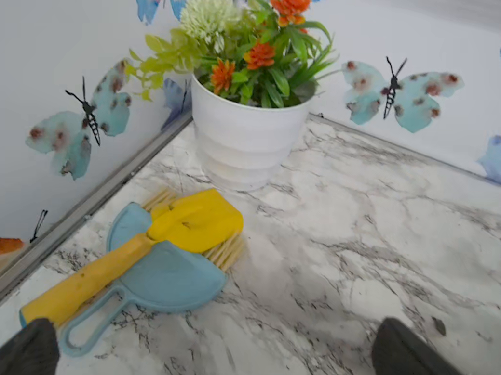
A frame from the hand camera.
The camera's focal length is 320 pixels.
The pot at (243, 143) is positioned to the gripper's right.
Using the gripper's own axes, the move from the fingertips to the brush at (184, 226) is 2.3 centimeters left, 10.6 centimeters down and 17.3 centimeters forward.
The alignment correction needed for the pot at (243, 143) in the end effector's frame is 3.2 centimeters right and 4.8 centimeters down.
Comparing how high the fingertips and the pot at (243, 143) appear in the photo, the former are lower.
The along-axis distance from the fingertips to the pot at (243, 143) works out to 21.4 centimeters.
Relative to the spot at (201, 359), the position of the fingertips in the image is higher.
